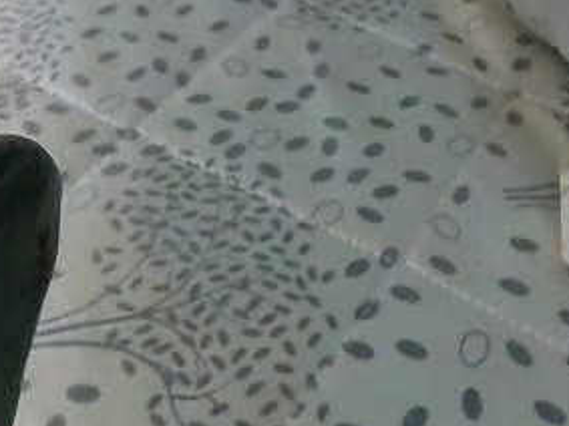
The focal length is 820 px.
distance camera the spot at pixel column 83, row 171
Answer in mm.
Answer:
266 mm
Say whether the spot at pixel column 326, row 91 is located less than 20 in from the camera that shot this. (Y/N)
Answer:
Y
